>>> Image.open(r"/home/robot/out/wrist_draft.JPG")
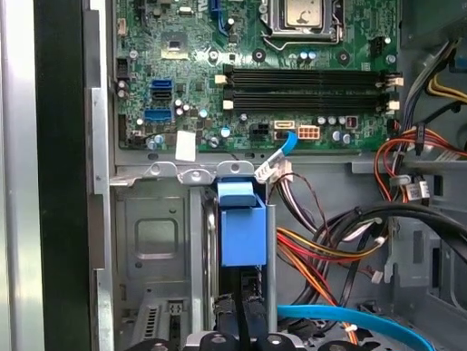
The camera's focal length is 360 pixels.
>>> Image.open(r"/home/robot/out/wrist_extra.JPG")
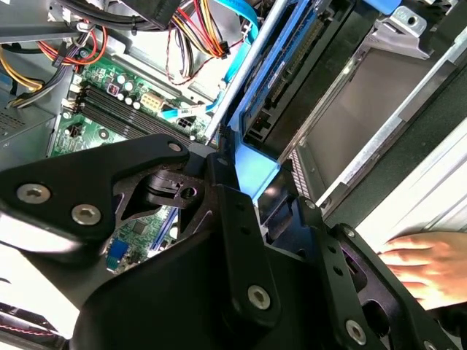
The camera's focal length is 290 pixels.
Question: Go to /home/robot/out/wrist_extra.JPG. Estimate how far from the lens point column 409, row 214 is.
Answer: Close to 36.6 centimeters.

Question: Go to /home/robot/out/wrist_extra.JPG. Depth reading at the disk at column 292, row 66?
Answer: Around 13.4 centimeters.

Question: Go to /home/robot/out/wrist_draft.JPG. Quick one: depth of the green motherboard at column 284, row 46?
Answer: Around 30.7 centimeters.

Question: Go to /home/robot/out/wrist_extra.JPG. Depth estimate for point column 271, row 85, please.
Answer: 14.0 centimeters or so.

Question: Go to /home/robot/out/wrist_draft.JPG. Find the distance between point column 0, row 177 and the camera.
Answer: Somewhere near 29.6 centimeters.

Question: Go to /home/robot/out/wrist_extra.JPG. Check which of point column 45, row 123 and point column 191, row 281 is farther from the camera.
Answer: Point column 45, row 123 is the farther one.

